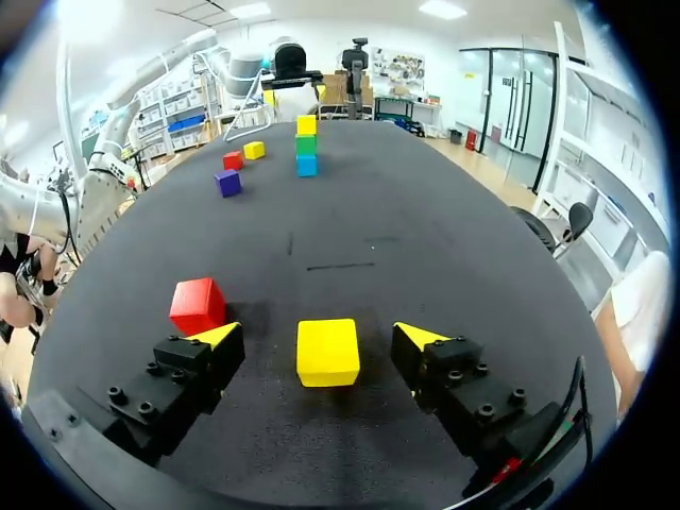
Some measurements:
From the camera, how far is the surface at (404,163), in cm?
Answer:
Estimated at 39.1 cm.
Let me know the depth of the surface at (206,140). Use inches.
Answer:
I'd say 149.2 in.
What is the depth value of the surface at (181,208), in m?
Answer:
Somewhere near 0.279 m.
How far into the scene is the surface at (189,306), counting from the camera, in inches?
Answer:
Somewhere near 4.7 in.
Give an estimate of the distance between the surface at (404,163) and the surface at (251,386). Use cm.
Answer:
Around 42.0 cm.
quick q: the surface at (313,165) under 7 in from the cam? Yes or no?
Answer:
No
